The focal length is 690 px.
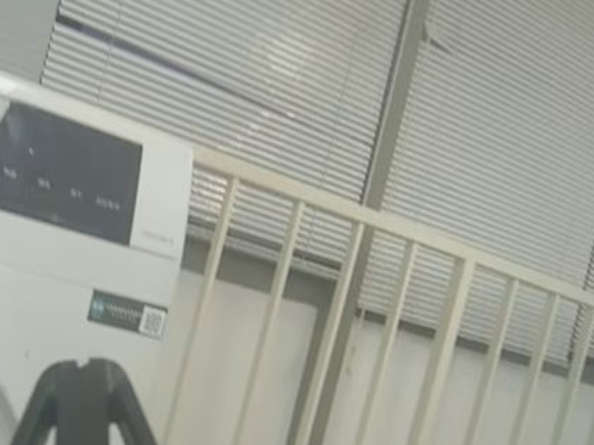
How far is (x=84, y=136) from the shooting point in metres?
0.51

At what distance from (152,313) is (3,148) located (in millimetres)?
169

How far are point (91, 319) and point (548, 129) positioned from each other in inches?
58.87

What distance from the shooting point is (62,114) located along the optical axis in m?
0.50

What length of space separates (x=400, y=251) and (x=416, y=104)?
0.32 m

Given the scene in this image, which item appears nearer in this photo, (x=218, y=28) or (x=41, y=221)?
(x=41, y=221)

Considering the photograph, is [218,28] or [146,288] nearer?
[146,288]

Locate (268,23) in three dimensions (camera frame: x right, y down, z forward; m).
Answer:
(-0.059, -0.392, 1.425)

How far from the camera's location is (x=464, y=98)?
1.66 m

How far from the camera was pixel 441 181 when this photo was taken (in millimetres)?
1626

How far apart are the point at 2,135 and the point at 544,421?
1.55 meters

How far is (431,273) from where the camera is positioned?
157.9cm

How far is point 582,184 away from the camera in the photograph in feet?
6.05

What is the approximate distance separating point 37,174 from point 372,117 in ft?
3.73

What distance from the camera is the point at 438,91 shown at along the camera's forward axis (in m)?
1.62

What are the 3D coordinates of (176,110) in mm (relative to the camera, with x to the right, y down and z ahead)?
(-227, -214, 1327)

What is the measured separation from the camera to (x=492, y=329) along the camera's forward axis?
1636 millimetres

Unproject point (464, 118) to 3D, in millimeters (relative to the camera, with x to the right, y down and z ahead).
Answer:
(343, -221, 1657)

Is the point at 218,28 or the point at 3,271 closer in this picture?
the point at 3,271

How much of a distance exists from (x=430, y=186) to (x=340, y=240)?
0.27 metres

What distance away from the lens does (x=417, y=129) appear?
1592mm
